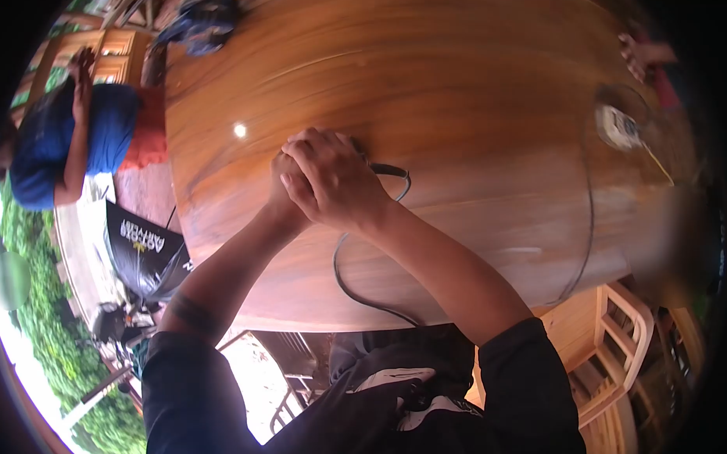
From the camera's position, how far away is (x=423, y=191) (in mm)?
399

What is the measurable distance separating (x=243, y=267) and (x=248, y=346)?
1209 millimetres

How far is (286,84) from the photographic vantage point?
0.377 meters

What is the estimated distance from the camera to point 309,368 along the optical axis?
45.17 inches

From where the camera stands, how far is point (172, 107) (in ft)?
1.385

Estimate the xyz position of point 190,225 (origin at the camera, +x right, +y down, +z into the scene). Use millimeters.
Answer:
(-426, -10, 483)

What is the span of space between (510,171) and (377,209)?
28.1 centimetres

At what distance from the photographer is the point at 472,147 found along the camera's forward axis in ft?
1.196

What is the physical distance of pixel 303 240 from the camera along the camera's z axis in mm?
456

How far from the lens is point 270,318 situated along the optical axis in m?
0.500

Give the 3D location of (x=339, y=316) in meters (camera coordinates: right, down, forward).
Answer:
(-0.049, 0.184, 0.469)

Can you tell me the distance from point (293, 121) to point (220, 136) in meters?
0.177

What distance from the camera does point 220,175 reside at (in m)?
0.446

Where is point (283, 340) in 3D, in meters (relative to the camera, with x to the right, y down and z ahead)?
(-0.478, 0.682, 1.281)

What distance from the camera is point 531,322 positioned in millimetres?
201

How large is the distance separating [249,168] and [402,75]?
0.340 meters

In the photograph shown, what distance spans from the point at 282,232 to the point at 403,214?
0.133 meters
